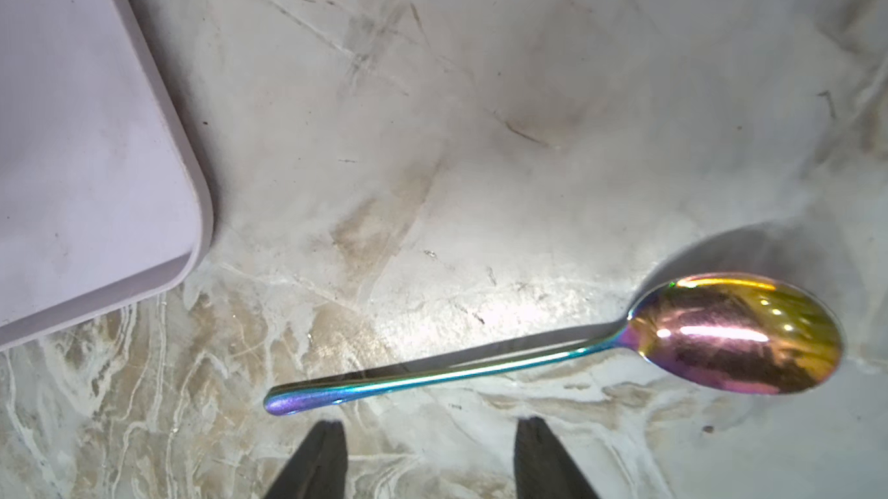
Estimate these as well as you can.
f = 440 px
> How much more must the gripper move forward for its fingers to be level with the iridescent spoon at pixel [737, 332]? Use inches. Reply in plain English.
Measured along the approach axis, the fingertips are short of the iridescent spoon at pixel [737, 332] by 1.4 in.
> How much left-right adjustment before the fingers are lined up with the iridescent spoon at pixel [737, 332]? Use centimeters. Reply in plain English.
The lateral shift required before the jaws line up with the iridescent spoon at pixel [737, 332] is 8.7 cm to the right.
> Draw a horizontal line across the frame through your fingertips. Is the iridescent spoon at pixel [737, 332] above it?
Yes.
